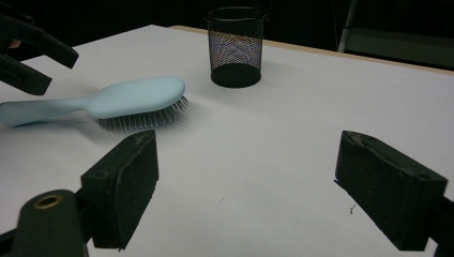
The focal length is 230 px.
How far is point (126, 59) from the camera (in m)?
0.461
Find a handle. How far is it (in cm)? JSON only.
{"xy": [19, 112], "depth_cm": 27.8}
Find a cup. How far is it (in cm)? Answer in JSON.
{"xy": [233, 23], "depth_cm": 29.5}
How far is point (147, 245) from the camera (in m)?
0.170
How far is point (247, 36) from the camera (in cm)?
31.0
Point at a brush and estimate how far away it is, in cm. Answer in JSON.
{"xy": [140, 104], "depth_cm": 25.7}
